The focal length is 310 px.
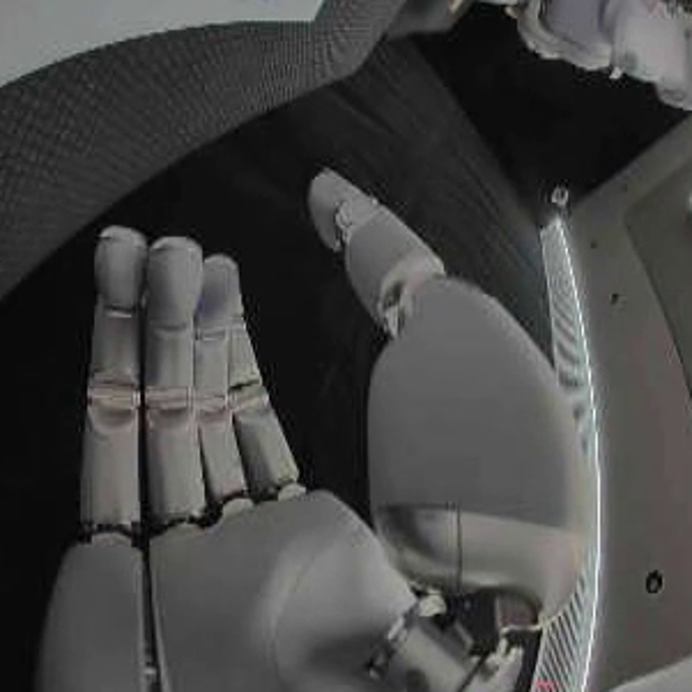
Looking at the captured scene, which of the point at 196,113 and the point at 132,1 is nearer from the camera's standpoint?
the point at 132,1

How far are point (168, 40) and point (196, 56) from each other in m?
0.043

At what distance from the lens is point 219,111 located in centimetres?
28.9

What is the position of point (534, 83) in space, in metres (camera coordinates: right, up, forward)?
(1.812, 1.866, 2.174)

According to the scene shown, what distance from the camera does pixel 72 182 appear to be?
0.512 feet

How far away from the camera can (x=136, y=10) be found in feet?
0.355

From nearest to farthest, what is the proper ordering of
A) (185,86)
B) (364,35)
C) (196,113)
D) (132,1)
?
(132,1)
(185,86)
(196,113)
(364,35)

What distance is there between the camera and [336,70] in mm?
530

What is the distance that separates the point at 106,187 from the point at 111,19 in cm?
13.2

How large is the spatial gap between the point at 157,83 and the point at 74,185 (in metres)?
0.091

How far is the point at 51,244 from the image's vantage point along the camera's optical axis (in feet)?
0.559

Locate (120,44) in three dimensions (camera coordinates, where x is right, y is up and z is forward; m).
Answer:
(-0.134, 0.148, 0.119)

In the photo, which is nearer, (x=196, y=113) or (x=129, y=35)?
(x=129, y=35)

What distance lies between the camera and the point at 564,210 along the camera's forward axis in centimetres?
285.7

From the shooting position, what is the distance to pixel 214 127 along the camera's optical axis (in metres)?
0.306

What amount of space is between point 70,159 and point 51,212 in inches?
1.51

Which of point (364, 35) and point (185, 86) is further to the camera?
point (364, 35)

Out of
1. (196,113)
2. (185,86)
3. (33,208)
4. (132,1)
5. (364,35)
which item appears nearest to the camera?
(132,1)

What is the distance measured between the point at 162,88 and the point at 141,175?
8.4 centimetres

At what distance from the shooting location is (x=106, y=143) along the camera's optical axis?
167mm

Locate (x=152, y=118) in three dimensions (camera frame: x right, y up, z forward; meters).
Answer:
(-0.159, 0.153, 0.197)

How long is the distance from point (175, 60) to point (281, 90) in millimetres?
258

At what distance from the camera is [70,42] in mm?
85
